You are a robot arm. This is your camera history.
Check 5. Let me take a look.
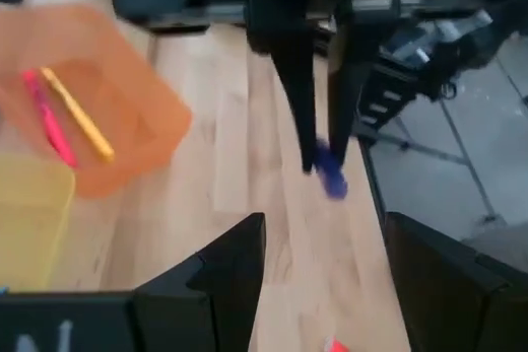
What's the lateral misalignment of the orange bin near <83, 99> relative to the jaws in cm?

25.0 cm left

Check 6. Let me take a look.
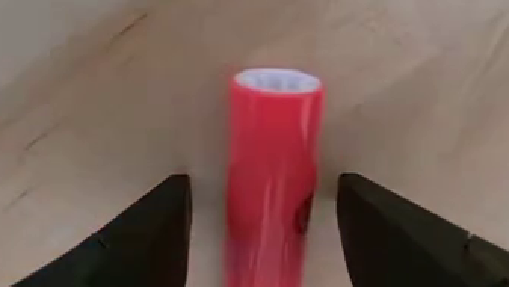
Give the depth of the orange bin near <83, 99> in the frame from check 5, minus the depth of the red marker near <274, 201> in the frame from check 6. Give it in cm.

26.7 cm

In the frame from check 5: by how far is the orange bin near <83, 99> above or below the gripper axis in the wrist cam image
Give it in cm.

0.8 cm up

